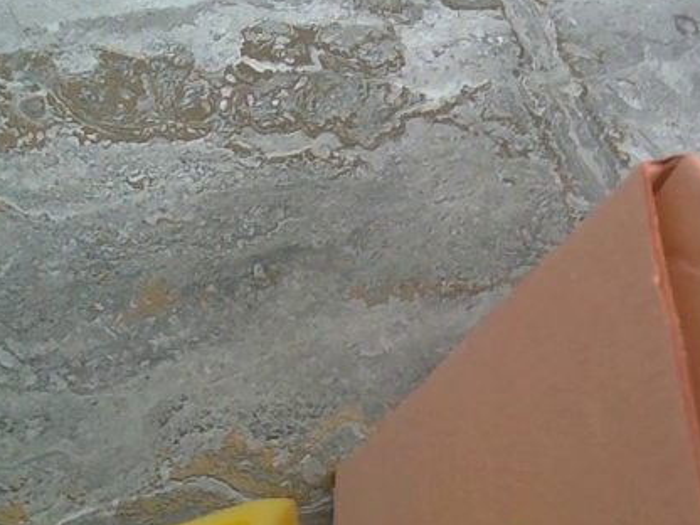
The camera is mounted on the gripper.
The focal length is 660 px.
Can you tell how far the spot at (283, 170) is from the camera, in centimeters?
17.0
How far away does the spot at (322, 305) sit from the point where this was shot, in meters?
0.156
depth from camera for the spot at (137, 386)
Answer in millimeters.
135
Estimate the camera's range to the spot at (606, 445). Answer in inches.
2.5
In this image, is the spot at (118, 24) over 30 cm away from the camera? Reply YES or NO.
NO
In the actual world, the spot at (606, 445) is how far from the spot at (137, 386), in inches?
3.9
